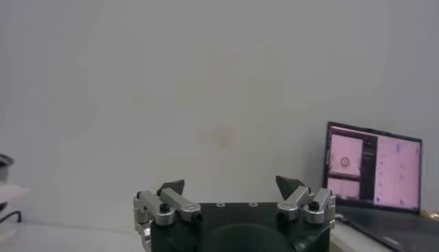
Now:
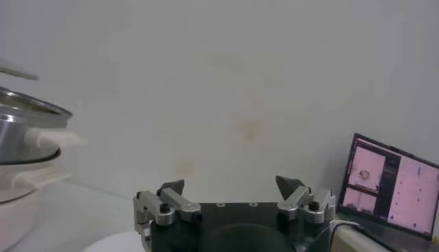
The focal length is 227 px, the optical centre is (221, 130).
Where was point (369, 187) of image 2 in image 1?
[350, 174]
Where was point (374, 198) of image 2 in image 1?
[357, 183]
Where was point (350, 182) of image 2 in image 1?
[330, 172]
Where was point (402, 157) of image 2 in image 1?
[379, 137]
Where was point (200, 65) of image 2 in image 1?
[159, 78]
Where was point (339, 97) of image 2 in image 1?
[308, 87]
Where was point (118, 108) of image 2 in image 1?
[81, 137]
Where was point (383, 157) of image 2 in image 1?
[360, 141]
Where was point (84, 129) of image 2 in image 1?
[49, 165]
